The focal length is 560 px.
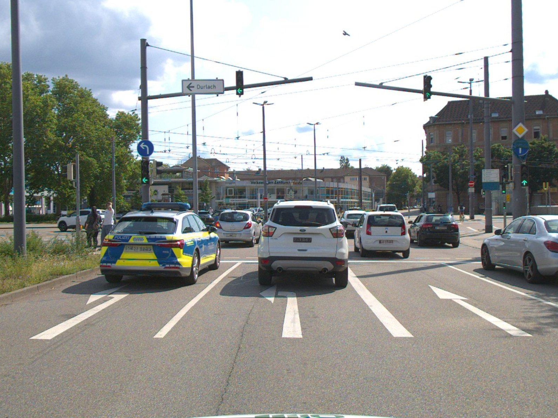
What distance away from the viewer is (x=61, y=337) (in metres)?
6.61

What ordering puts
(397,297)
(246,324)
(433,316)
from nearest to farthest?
(246,324), (433,316), (397,297)

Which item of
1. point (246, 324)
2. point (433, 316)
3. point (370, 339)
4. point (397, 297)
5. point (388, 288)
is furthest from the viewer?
point (388, 288)

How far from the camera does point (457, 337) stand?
6.92m

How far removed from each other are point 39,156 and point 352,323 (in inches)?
2874

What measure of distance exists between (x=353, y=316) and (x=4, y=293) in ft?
19.3

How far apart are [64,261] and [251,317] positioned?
6962mm

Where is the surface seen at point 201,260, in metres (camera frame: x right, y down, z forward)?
(-1.65, 1.04, 11.94)

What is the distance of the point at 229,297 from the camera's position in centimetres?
978

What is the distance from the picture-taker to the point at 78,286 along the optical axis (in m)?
11.1

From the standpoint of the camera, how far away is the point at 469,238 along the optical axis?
29900mm

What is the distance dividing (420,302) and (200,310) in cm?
367

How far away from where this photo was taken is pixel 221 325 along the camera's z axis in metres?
7.49

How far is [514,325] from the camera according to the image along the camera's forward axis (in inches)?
301

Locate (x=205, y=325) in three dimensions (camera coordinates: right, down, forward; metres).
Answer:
(-0.97, 1.47, 7.42)

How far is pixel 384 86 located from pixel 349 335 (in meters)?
15.4

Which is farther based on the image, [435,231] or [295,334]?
[435,231]

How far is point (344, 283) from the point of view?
36.1 feet

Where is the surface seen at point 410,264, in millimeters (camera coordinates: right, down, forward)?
(3807, 1534, 16422)

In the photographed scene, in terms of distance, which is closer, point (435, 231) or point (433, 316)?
point (433, 316)

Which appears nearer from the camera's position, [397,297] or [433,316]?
[433,316]

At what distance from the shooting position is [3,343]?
6295 mm

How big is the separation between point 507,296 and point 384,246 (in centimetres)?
791
